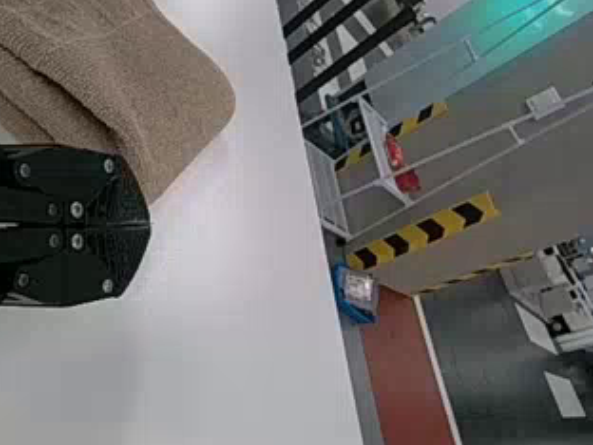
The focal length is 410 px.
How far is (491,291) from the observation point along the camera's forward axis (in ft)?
16.509

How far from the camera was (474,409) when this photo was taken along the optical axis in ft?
9.763

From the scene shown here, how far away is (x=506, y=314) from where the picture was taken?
5168mm

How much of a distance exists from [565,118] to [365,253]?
1.078m

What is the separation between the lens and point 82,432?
0.193 metres

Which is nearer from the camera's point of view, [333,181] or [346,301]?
[346,301]

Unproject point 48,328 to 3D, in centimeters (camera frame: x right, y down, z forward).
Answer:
(-12.3, 5.2, 20.1)

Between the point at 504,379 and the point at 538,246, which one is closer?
the point at 538,246

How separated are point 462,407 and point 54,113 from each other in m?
3.183

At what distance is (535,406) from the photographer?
4.347 meters

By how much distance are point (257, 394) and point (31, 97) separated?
227 millimetres

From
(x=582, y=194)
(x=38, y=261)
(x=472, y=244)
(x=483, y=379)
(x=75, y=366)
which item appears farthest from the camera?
(x=483, y=379)

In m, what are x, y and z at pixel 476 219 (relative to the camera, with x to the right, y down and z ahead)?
(0.831, -0.013, 1.928)

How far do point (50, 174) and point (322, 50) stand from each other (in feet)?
12.557

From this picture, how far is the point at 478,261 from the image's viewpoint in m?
2.395

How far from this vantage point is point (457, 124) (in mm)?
2115

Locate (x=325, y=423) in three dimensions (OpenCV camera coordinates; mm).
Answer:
(23, 160, 328)

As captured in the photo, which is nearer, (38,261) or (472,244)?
(38,261)

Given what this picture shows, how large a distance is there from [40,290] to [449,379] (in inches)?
123.30

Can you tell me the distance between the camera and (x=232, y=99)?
14.05 inches

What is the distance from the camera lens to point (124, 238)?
181mm

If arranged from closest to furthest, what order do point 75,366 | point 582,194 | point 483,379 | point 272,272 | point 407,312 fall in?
1. point 75,366
2. point 272,272
3. point 582,194
4. point 407,312
5. point 483,379

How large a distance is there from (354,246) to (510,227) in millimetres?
780
